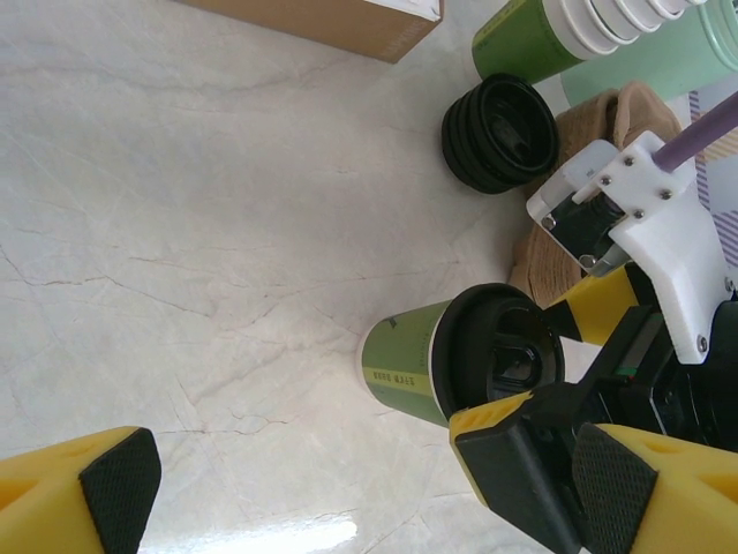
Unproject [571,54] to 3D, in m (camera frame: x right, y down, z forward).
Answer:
(0.164, -0.175, 0.352)

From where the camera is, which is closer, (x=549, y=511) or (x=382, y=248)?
(x=549, y=511)

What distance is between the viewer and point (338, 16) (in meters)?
0.311

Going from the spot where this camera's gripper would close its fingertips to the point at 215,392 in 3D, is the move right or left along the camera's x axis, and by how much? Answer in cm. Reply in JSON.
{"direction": "left", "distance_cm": 8.8}

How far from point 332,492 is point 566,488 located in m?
0.185

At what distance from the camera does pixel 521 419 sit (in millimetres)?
155

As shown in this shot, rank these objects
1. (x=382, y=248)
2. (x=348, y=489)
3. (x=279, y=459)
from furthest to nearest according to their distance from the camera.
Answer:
(x=382, y=248), (x=348, y=489), (x=279, y=459)

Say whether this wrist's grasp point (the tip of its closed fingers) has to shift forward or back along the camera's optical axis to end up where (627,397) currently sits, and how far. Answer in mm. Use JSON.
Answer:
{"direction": "forward", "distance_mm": 49}

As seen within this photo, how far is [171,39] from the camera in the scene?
0.924 feet

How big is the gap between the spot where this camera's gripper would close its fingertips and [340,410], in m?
0.225

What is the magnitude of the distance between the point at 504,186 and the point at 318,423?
0.235 meters

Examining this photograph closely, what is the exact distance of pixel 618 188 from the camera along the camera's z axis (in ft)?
0.490

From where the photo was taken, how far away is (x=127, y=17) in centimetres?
26.9

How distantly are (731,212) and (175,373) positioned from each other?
813 millimetres

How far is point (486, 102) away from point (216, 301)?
25.7 centimetres

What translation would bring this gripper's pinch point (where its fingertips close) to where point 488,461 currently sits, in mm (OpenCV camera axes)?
(46, 33, 76)

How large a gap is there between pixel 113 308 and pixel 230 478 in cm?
11.9

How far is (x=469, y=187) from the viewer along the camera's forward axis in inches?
15.97

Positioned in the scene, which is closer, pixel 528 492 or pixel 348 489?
pixel 528 492

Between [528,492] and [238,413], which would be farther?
[238,413]

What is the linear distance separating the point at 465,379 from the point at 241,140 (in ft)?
0.676

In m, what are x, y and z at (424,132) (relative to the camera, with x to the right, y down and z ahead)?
(0.053, -0.125, 0.386)

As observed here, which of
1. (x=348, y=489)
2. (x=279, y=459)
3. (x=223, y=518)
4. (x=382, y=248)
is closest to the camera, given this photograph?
(x=223, y=518)

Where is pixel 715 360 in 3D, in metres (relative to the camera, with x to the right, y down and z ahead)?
(0.116, 0.027, 0.147)

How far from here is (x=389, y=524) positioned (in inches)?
12.55

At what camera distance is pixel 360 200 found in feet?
1.120

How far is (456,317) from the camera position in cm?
23.3
